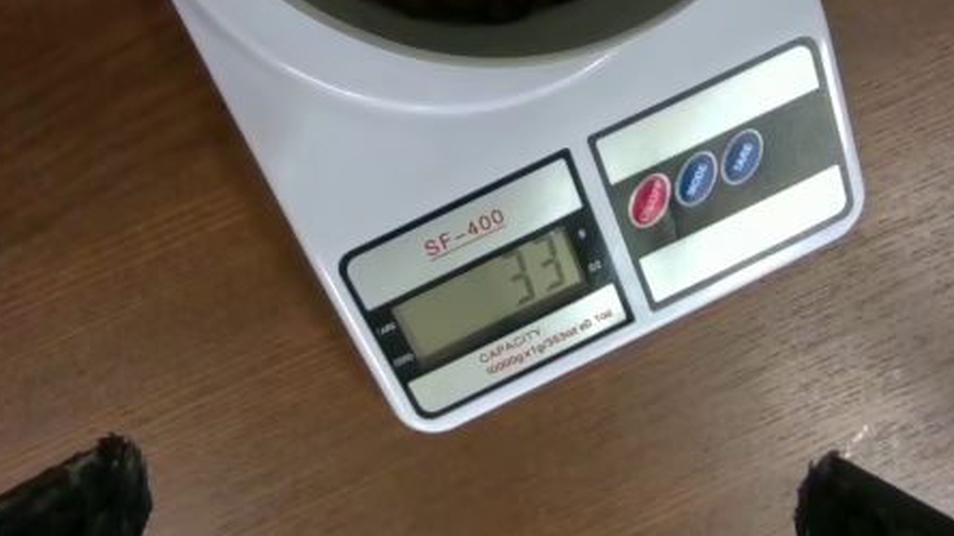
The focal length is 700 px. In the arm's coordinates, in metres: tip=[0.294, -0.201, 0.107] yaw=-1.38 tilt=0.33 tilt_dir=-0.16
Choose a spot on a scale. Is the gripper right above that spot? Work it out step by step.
Scale: pixel (534, 206)
Spot straight below the gripper: (439, 314)
Offset right in the picture ~ 0.025 m
Offset up in the picture ~ 0.031 m
Picture right, in the arm's axes = (cos(yaw), sin(yaw)) = (cos(-1.38), sin(-1.38)) = (0.190, -0.982)
Picture up, in the arm's axes = (-sin(yaw), cos(yaw)) = (0.982, 0.190)
Move = offset right * picture right + offset up * picture up = 0.025 * (0.190, -0.982) + 0.031 * (0.982, 0.190) = (0.035, -0.019) m
Target = tip + move = (0.294, -0.201) + (0.035, -0.019) = (0.329, -0.220) m
Distance to move = sqrt(0.035**2 + (-0.019)**2) = 0.040 m
Lined up (within 0.02 m)? 0.040 >= 0.02, so no
